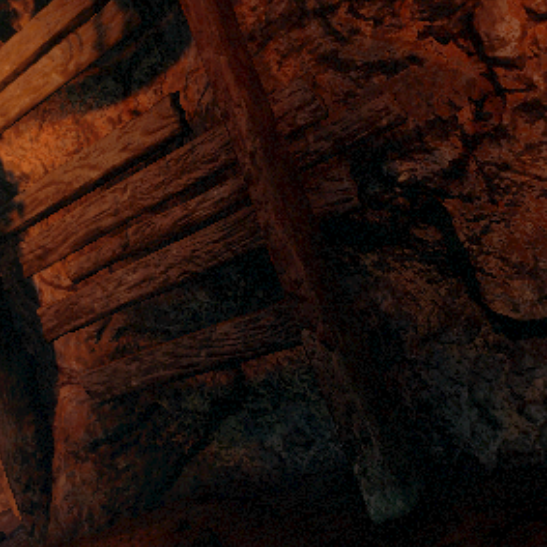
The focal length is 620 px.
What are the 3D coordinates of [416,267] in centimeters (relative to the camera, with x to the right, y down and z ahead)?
(75, -5, 323)

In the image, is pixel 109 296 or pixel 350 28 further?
pixel 109 296

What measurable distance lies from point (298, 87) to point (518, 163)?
1.13m

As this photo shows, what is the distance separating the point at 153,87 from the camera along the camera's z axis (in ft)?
13.2

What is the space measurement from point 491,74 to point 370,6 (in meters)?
0.73

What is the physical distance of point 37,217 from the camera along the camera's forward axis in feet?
14.2

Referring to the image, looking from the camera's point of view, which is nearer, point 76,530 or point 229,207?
point 229,207

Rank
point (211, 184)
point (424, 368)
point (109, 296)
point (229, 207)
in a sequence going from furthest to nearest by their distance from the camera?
point (109, 296)
point (211, 184)
point (229, 207)
point (424, 368)

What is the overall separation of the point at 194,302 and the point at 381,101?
1.97 metres

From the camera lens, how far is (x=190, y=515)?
150 inches

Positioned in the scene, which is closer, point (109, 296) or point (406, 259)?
point (406, 259)

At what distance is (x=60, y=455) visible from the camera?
435cm

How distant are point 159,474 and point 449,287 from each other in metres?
2.34

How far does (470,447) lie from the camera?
2.99 m

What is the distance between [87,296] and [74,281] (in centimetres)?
17

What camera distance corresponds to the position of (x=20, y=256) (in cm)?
450

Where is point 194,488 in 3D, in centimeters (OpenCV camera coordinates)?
(-52, 138, 426)

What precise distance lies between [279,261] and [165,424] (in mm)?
1864

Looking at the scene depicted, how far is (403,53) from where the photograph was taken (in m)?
3.02

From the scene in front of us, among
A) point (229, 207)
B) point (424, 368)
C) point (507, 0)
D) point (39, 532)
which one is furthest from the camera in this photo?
point (39, 532)

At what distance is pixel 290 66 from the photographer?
329 centimetres

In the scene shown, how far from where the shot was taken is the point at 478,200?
9.64 feet

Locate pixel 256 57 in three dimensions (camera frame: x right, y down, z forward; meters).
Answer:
(-0.10, -1.24, 3.39)
